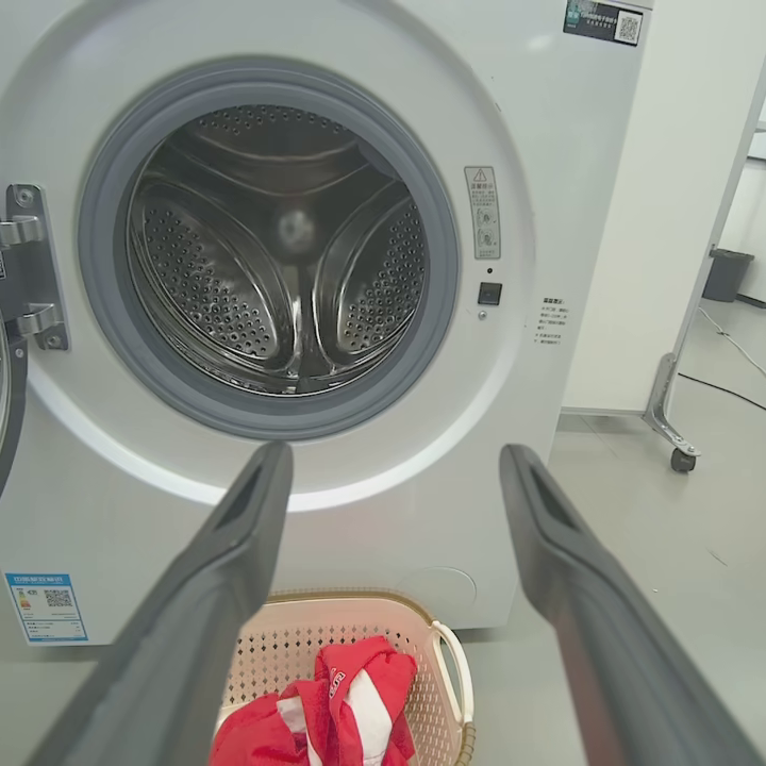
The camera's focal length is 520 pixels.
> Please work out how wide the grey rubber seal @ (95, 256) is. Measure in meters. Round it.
Close to 0.34 meters.
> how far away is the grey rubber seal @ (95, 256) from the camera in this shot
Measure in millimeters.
Approximately 450 millimeters.
